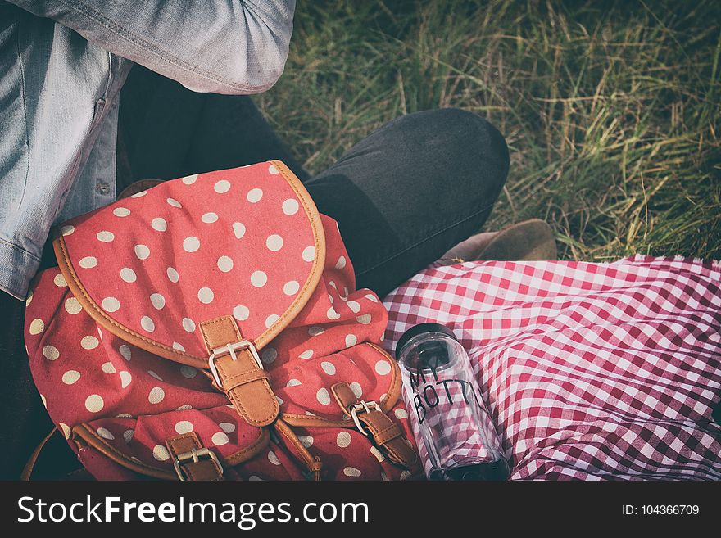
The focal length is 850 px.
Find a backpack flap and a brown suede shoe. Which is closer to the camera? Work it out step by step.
Backpack flap: at (201, 272), depth: about 74.3 cm
Brown suede shoe: at (507, 245), depth: about 105.8 cm
Comparison: 74.3 < 105.8
Closer: backpack flap
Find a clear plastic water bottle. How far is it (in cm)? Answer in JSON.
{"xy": [448, 407], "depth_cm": 81.6}
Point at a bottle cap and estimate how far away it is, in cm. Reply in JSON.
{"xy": [421, 331], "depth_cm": 82.1}
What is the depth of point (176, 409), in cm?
71.6
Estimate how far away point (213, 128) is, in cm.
99.0
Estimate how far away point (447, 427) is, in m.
0.808
